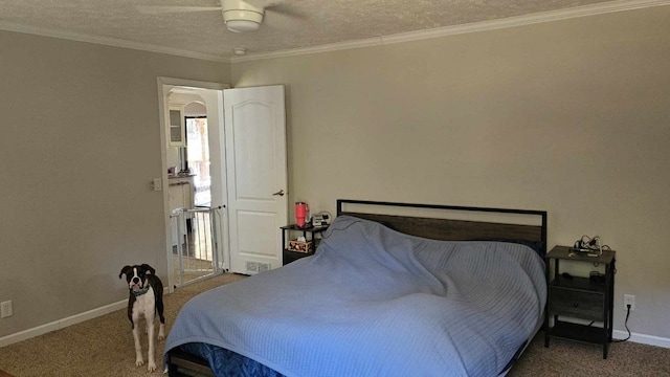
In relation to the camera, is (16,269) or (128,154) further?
(128,154)

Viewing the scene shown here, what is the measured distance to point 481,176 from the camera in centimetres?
392

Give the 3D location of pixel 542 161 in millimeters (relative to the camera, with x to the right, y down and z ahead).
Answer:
(1590, -204, 3654)

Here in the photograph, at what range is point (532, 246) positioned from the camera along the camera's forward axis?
3.56 m

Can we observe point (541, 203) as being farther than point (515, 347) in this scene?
Yes

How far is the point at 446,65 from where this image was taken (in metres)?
4.00

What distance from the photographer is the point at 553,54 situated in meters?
3.55

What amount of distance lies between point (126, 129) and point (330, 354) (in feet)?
9.99

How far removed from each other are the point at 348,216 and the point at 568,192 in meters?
1.91

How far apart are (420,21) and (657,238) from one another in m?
2.31

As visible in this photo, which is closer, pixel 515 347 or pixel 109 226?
pixel 515 347

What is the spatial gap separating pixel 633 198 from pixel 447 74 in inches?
66.0

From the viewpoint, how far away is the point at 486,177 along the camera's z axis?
153 inches

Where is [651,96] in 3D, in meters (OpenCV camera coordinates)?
(2.16, -0.62, 3.26)

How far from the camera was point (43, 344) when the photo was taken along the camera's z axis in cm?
360

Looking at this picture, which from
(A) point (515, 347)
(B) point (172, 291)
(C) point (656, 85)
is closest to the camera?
(A) point (515, 347)

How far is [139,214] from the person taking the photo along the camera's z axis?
449 cm

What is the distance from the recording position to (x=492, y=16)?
3582 mm

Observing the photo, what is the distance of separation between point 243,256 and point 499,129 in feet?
9.95

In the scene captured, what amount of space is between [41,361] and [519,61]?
411cm

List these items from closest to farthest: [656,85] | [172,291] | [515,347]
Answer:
[515,347] → [656,85] → [172,291]

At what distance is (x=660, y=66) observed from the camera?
322 cm

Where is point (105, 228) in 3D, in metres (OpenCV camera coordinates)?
(-2.03, 0.36, 4.21)
